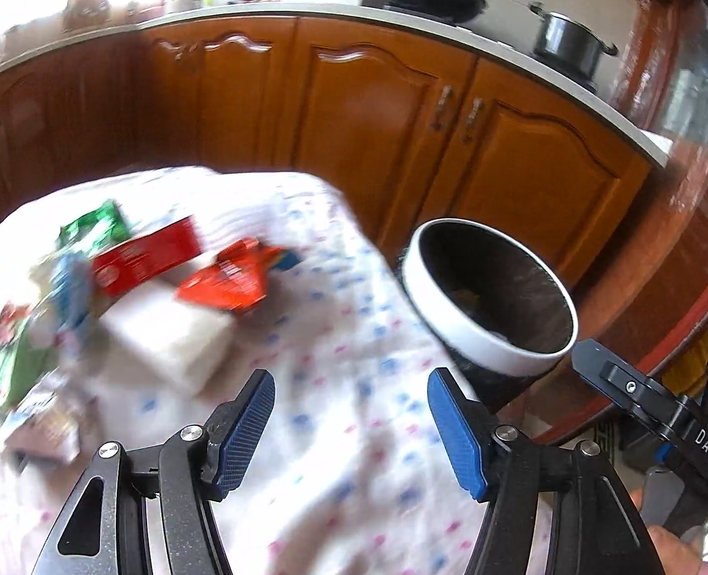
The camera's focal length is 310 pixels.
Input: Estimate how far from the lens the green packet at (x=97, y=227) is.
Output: 18.2 cm
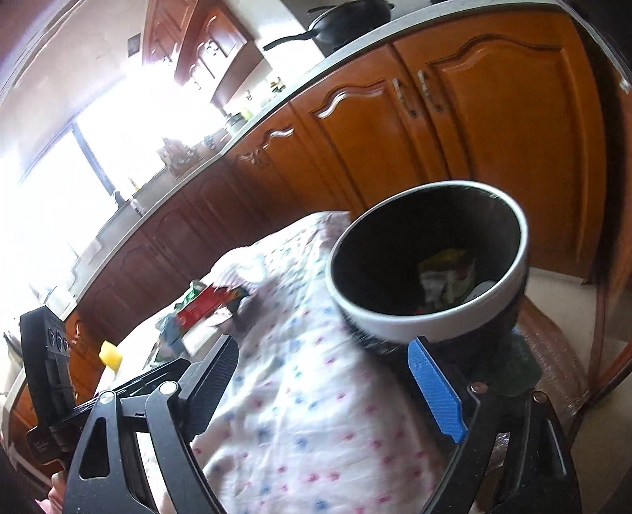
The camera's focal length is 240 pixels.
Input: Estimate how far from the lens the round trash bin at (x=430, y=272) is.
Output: 28.5 cm
